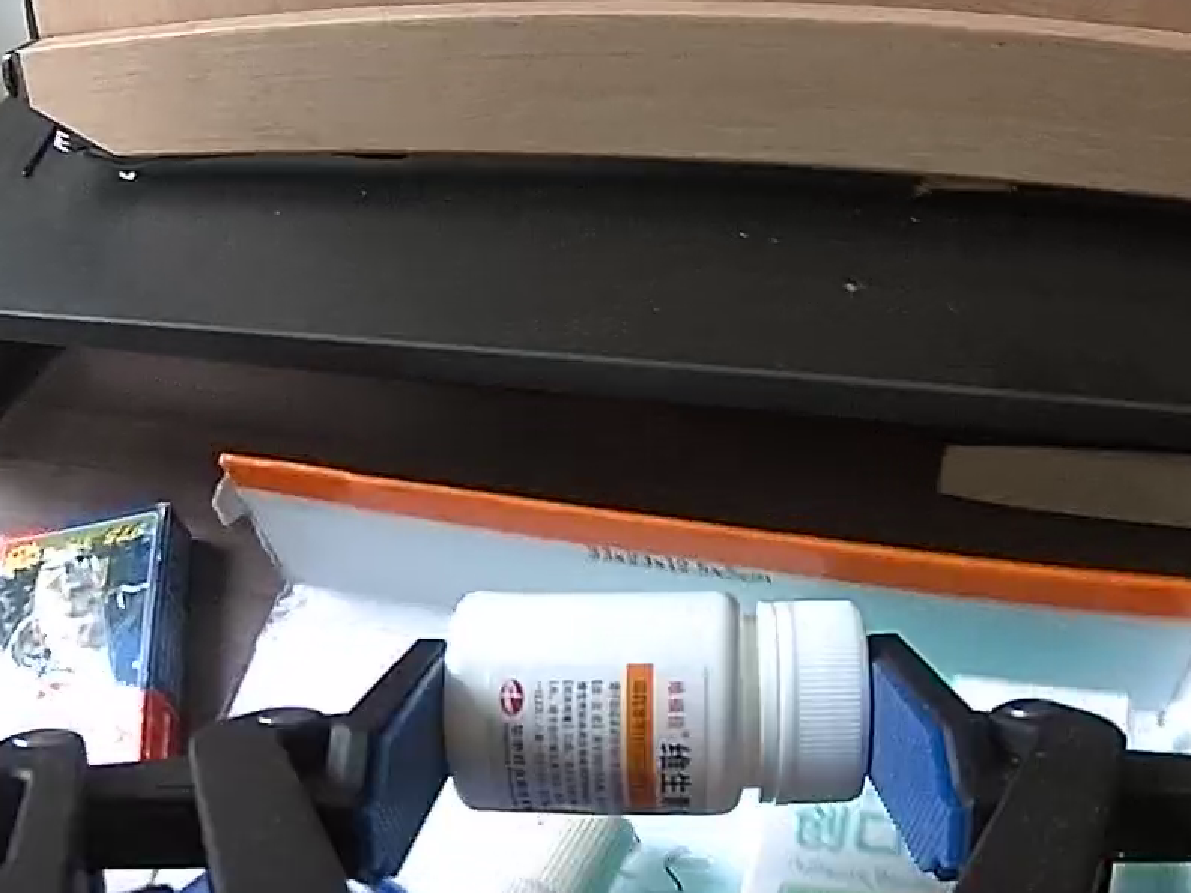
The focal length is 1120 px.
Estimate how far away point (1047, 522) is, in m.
0.269
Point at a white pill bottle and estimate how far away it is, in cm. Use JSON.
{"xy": [689, 701], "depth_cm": 12.5}
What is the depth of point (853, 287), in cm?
23.0
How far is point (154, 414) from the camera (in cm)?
33.9
